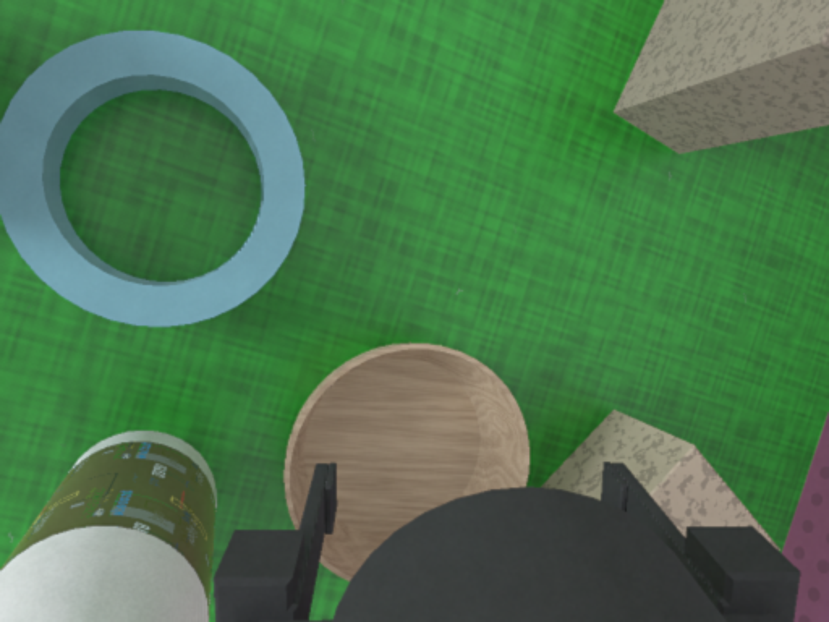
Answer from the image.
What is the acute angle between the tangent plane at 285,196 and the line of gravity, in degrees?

about 90°

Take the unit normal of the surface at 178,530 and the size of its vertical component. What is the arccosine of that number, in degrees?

about 90°

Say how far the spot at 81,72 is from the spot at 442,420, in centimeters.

about 19.8 cm

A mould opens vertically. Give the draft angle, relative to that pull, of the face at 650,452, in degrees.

about 0°

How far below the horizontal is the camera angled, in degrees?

about 74°

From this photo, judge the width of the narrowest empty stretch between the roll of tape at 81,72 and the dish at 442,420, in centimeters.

about 4.3 cm

